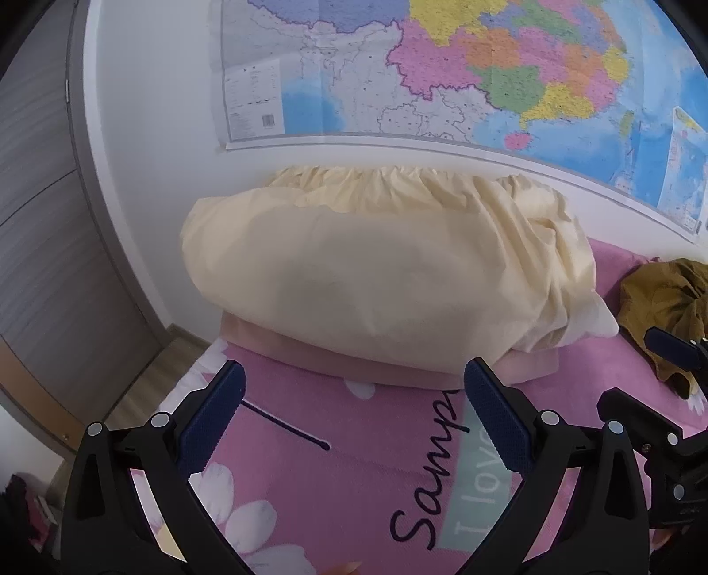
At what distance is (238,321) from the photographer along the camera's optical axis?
0.839ft

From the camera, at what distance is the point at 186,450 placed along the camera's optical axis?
2.17 inches

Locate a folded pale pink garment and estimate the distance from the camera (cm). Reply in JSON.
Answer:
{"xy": [389, 369], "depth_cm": 21.0}

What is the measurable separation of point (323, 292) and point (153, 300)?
1.24m

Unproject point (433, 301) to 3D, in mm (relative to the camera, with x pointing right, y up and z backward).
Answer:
(57, -10, -187)

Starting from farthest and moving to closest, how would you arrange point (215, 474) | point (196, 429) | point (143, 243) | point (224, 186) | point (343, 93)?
1. point (143, 243)
2. point (224, 186)
3. point (343, 93)
4. point (215, 474)
5. point (196, 429)

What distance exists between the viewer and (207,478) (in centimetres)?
14.8

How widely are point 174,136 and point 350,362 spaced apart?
0.66 meters

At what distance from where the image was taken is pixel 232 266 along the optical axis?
0.23m

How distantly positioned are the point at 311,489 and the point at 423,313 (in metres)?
0.15

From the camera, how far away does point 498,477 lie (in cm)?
14.5

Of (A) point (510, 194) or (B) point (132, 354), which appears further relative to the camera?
(B) point (132, 354)

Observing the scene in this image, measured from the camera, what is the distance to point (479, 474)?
0.490 ft

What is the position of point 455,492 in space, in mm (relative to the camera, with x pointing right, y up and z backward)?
(72, -144, -141)

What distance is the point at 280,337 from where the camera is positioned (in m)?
0.24

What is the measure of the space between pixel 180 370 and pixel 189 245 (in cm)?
111.6

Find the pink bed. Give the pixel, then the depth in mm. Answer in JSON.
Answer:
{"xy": [354, 465], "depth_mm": 165}

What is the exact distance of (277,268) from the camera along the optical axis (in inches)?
8.64

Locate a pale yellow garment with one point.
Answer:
[385,274]

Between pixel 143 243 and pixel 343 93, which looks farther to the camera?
pixel 143 243
